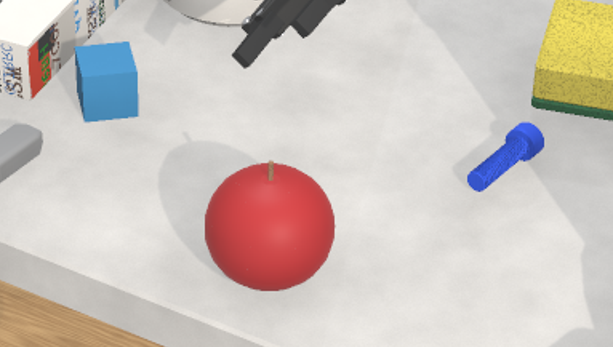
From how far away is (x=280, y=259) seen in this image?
0.966 metres

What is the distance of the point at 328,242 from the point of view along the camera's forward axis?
3.223 ft

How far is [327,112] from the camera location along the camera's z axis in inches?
44.16

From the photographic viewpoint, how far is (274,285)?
0.978 meters

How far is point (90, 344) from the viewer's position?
2222 millimetres

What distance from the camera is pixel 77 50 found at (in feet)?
3.643

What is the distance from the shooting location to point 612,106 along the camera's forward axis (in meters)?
1.116
